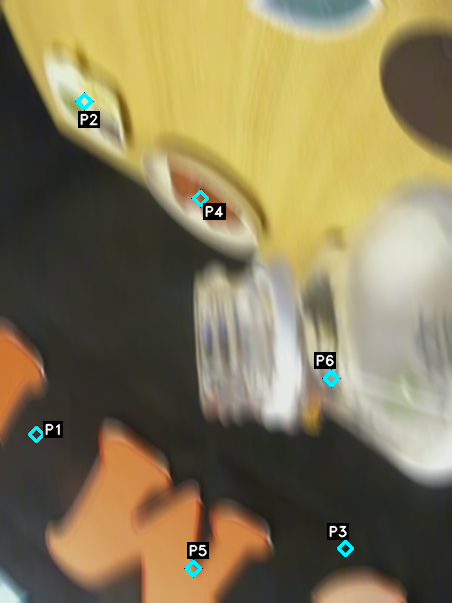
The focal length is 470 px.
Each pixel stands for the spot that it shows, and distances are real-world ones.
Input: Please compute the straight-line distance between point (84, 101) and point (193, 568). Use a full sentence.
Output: The actual distance between point (84, 101) and point (193, 568) is close to 711 millimeters.
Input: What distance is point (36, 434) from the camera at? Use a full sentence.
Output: The distance between the lens and point (36, 434) is 714 millimeters.
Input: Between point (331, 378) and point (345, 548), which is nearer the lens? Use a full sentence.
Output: Weighing point (345, 548) against point (331, 378) for camera distance, the nearer is point (331, 378).
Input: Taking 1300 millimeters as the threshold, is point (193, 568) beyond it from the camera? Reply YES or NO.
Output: NO
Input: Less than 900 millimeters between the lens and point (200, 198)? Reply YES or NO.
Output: YES
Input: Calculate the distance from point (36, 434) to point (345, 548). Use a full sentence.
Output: A string stretched from point (36, 434) to point (345, 548) would measure 615 millimeters.
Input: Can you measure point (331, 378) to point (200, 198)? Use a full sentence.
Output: The 3D distance between point (331, 378) and point (200, 198) comes to 526 millimeters.
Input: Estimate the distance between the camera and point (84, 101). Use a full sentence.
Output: From where the picture was taken, point (84, 101) is about 575 millimeters away.
